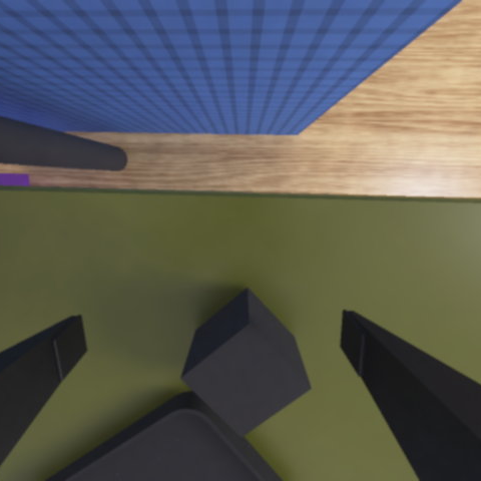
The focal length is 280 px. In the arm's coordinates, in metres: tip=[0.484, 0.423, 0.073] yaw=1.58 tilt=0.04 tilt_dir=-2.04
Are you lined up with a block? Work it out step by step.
Block: at (245, 364)
Where the gripper would land: (221, 282)
Gap right in the image ≈ 0.014 m
Gap up in the image ≈ -0.023 m
Image right, in the arm's axes = (cos(yaw), sin(yaw)) = (cos(1.58), sin(1.58)) = (-0.009, 1.000)
Image up, in the arm's axes = (-sin(yaw), cos(yaw)) = (-1.000, -0.009)
Move = gap right × image right + gap up × image up = 0.014 × (-0.009, 1.000) + (-0.023) × (-1.000, -0.009) = (0.023, 0.014) m
New position = tip + move = (0.484, 0.423) + (0.023, 0.014) = (0.507, 0.437) m
Distance to move = √(0.023² + 0.014²) = 0.027 m
Lined up (within 0.02 m)? 0.027 ≥ 0.02, so no
